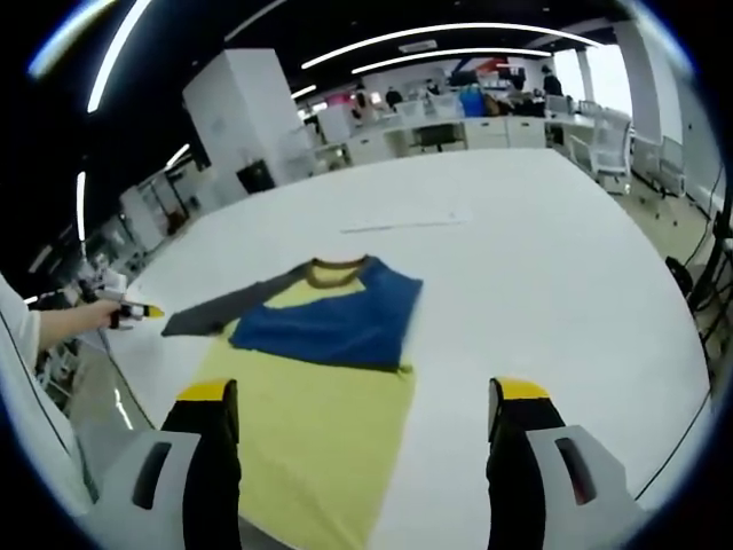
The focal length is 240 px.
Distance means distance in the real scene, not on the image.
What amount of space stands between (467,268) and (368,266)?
0.537 feet

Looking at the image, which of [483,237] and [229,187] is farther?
[229,187]

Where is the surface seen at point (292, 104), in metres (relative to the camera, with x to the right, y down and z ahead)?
(-1.007, -2.483, 2.784)

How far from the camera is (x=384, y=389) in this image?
250mm

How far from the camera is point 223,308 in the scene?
479mm

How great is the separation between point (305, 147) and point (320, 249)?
242.9cm

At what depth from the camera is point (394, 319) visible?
1.023ft

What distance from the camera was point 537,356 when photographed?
0.692 ft

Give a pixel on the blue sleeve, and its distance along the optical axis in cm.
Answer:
(332, 321), 35.0 cm

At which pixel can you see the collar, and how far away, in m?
(337,270), 0.449 m

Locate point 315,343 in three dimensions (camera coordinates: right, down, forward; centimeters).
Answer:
(-6.5, 9.4, 32.7)

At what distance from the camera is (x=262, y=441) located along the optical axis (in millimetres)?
228

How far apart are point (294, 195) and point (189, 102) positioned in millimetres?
3185

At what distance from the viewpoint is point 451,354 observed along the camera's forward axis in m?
0.26

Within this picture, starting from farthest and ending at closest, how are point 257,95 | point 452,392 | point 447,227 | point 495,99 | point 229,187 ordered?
point 229,187, point 257,95, point 495,99, point 447,227, point 452,392

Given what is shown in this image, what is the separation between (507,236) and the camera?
1.252 feet

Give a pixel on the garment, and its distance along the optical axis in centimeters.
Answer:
(325, 345), 31.9 centimeters

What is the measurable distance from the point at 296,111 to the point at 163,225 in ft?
18.27

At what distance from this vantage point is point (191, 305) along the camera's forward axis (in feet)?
1.79

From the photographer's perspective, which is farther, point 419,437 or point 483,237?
point 483,237
